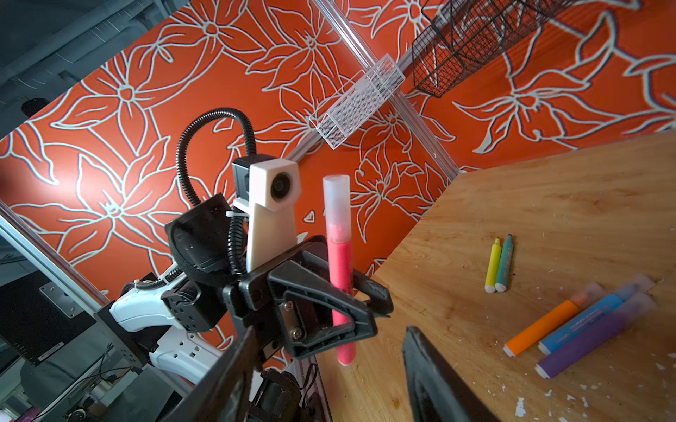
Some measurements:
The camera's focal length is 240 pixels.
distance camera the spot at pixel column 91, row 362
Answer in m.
0.704 m.

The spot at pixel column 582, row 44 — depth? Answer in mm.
417 mm.

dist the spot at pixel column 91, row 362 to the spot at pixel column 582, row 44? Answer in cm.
138.6 cm.

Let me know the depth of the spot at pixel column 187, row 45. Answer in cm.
68.9 cm.

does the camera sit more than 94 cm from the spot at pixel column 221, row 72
No.

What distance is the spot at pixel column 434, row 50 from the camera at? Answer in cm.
60.5 cm.

